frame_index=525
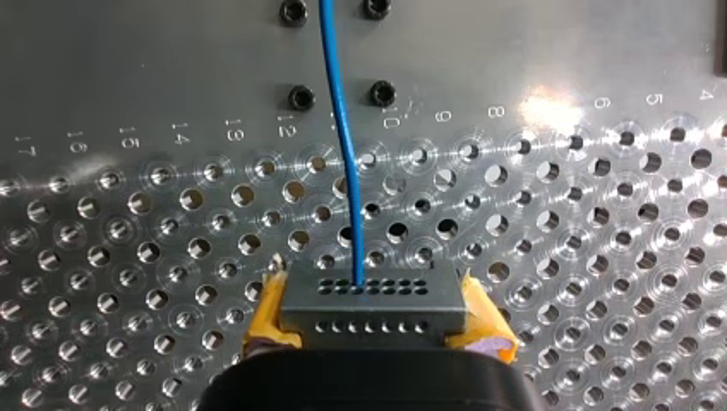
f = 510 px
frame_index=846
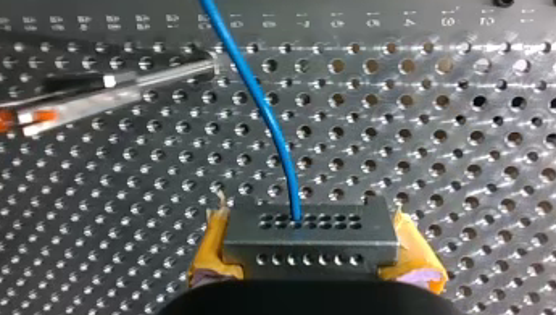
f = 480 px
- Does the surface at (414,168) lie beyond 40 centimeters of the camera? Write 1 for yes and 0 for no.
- 0
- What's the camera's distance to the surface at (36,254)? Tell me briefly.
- That's 38.1 centimeters.
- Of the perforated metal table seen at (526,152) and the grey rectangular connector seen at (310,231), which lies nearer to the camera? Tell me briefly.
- Going with the grey rectangular connector.
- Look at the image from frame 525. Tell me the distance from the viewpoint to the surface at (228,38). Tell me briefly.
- Depth: 19.0 centimeters.
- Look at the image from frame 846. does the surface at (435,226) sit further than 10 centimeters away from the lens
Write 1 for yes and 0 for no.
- 1
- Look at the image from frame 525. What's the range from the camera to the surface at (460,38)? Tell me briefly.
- 19.1 centimeters or so.
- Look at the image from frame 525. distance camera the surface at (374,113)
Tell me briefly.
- That's 19.7 centimeters.
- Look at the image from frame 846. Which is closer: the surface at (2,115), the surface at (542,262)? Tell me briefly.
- The surface at (2,115) is in front.
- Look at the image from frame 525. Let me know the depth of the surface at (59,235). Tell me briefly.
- About 20.6 centimeters.
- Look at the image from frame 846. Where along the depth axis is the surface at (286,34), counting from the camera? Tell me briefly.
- Roughly 28.3 centimeters.
